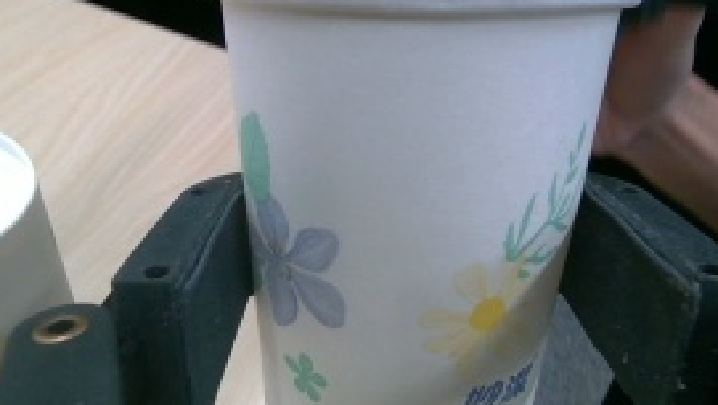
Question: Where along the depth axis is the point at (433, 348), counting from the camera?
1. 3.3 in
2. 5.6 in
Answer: 1

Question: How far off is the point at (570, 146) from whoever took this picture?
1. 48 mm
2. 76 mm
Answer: 2

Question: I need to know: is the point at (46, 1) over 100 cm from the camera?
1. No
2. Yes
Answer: 1

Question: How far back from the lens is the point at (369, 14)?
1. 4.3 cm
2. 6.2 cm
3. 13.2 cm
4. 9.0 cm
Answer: 2

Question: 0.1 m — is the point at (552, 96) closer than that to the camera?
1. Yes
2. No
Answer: 1

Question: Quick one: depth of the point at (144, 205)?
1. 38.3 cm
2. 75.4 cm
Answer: 1

